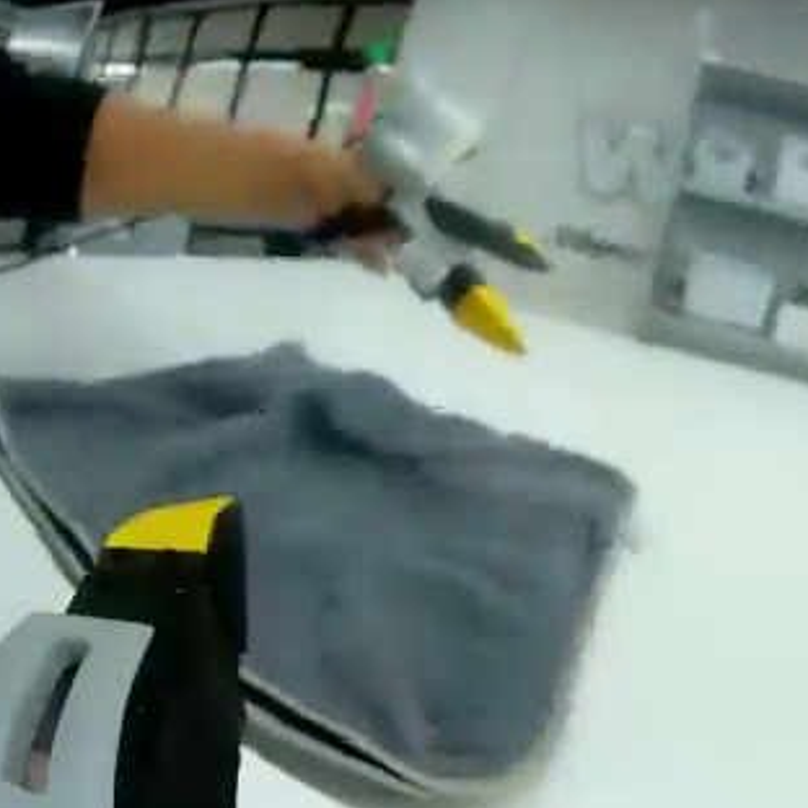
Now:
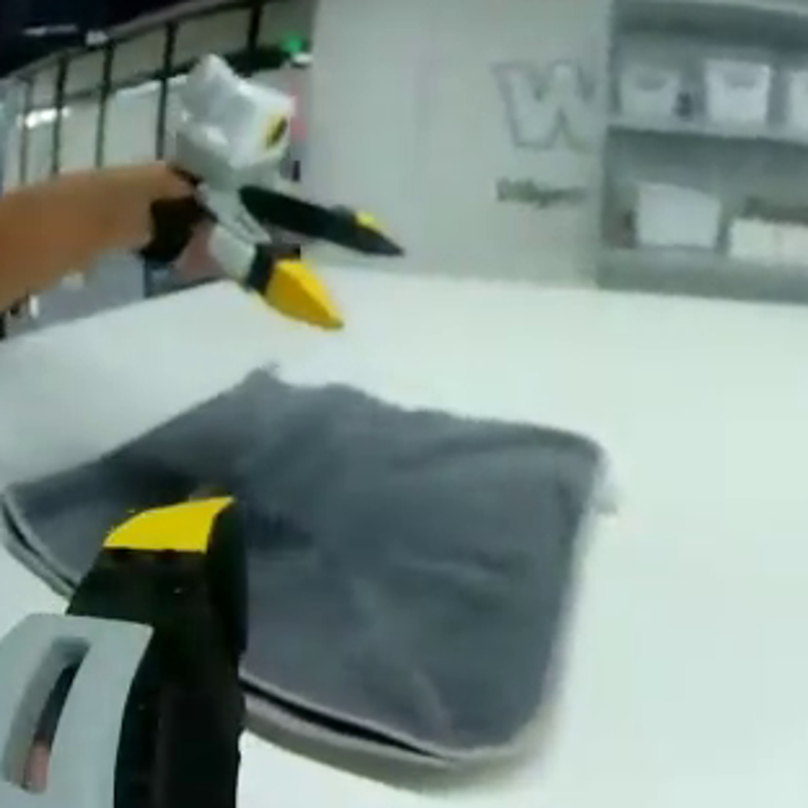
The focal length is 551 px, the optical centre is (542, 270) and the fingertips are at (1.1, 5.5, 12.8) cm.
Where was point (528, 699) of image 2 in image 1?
[527, 731]
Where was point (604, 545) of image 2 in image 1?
[625, 580]
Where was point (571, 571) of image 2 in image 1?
[588, 601]
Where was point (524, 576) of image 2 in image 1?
[536, 596]
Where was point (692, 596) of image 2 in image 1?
[714, 648]
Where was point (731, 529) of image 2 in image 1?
[760, 586]
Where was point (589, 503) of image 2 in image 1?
[613, 536]
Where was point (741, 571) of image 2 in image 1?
[768, 628]
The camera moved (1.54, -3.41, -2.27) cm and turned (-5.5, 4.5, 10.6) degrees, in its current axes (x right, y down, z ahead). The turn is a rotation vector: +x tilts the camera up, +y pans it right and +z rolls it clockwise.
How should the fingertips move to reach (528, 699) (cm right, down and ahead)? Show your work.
Same point in image 1: (527, 731)
Lens distortion: significant, but it mostly cancels in the depth
With the camera's turn undone = (527, 731) rotated by (5.5, -4.5, -10.6) degrees = (561, 647)
Disparity in y = 647 - 699 = -52 px
Pixels from centre = 647 - 270 = 377 px
Depth = (focal length * move down - pixels from centre * move ahead) / disparity = (551 * (-3.41) - 377 * (-2.27)) / (-52) = (-1878.91 - (-855.79)) / (-52) = -1023.12 / (-52) = 19.7 cm
Right of the camera ~ -0.7 cm
Down from the camera ~ 19.8 cm
Offset = (right, down, depth) - fingertips = (-0.7, 19.8, 19.7) - (1.1, 5.5, 12.8) = (-1.8, 14.3, 6.9) cm
If I closed now, would that point be between the fingertips? no
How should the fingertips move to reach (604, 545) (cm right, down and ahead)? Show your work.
Same point in image 1: (625, 580)
Lens distortion: too large to triangulate
Depth ~ 31.9 cm
Right of the camera ~ 4.0 cm
Down from the camera ~ 17.6 cm
Offset = (right, down, depth) - fingertips = (4.0, 17.6, 31.9) - (1.1, 5.5, 12.8) = (2.9, 12.1, 19.1) cm
If I closed now, would that point be between the fingertips? no
